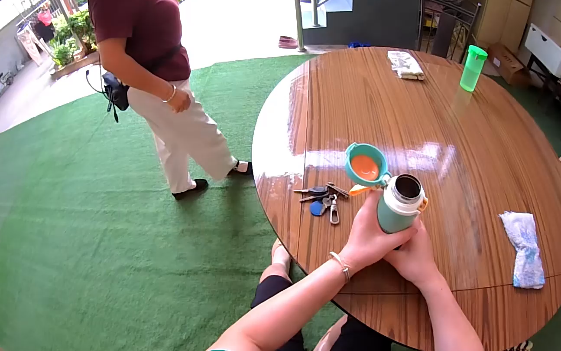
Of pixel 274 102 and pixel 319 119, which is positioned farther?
pixel 274 102

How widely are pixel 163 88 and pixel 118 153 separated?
1364 millimetres

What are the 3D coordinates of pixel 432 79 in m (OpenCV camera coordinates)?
(0.531, -0.342, 0.775)

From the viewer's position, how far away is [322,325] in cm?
101.7

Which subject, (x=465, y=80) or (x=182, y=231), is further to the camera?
(x=182, y=231)

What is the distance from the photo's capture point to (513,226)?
42.2 centimetres

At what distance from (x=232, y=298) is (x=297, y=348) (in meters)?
0.631

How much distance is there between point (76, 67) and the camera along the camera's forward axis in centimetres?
300.6

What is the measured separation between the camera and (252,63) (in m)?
2.129

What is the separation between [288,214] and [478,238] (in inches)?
16.60

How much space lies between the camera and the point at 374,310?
39.2cm

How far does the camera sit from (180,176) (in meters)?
1.317

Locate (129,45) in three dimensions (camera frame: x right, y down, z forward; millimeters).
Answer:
(-438, -396, 628)

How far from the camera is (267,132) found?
0.676 meters

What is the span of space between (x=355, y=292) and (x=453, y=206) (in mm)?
294

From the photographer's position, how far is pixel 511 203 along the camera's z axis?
471 mm

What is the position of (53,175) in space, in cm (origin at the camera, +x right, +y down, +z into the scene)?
(-194.9, -5.1, 167.8)

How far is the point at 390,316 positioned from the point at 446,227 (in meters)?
0.225

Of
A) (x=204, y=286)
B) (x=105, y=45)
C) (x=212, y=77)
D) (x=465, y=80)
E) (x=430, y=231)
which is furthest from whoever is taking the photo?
(x=212, y=77)

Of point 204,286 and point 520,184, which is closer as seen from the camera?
point 520,184

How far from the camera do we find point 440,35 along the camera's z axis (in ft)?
4.051

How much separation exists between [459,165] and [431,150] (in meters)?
0.084

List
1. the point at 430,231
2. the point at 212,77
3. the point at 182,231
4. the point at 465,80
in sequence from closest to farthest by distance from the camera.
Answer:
the point at 430,231, the point at 465,80, the point at 182,231, the point at 212,77
